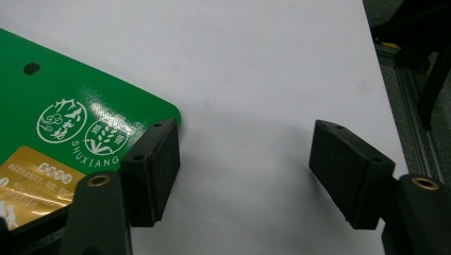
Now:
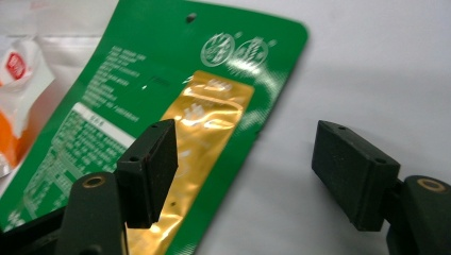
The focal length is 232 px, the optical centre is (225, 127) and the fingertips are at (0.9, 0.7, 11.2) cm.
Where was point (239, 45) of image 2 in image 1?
[94, 120]
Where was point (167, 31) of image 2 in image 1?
out of view
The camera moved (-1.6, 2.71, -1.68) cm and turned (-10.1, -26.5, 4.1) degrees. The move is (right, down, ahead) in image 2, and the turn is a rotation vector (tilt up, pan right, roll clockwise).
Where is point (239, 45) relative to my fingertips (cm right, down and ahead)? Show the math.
Same point in image 1: (94, 120)
Lens distortion: small
Without the rotation = (94, 120) rotated by (10.1, 26.5, -4.1) degrees = (211, 86)
Shift in y = 86 - 45 = 41 px
Pixels from centre = 86 - 127 = -41 px
Depth = (focal length * move down - pixels from centre * move ahead) / shift = (232 * 2.71 - (-41) * (-1.68)) / 41 = (628.72 - 68.88) / 41 = 559.84 / 41 = 13.7 cm
Right of the camera = (x - centre x) * depth / focal length = (239 - 225) * 13.7 / 232 = 0.8 cm
Down from the camera = (y - centre y) * depth / focal length = (45 - 127) * 13.7 / 232 = -4.8 cm
From the fingertips = (right, down, depth) - fingertips = (0.8, -4.8, 13.7) - (0.9, 0.7, 11.2) = (-0.1, -5.5, 2.5) cm
Would the fingertips close on that exact spot? no
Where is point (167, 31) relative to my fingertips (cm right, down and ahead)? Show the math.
Same point in image 1: out of view, so can't triangulate
Estimated depth: about 16.2 cm
Right of the camera = (x - centre x) * depth / focal length = (167 - 225) * 16.2 / 232 = -4.0 cm
Down from the camera = (y - centre y) * depth / focal length = (31 - 127) * 16.2 / 232 = -6.7 cm
From the fingertips = (right, down, depth) - fingertips = (-4.0, -6.7, 16.2) - (0.9, 0.7, 11.2) = (-4.9, -7.4, 5.0) cm
Would the fingertips close on that exact spot? no
